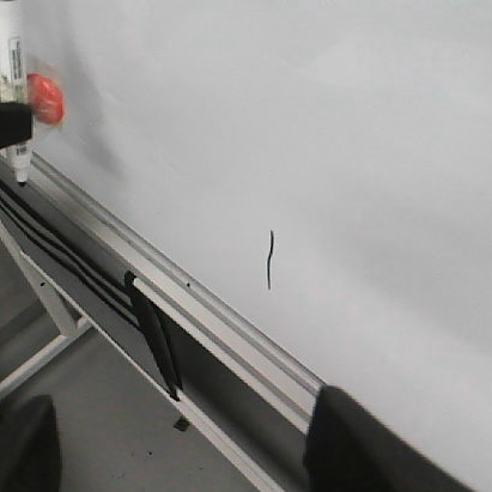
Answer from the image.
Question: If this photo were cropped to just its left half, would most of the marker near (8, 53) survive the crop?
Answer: yes

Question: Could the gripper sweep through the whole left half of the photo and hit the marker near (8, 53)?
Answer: yes

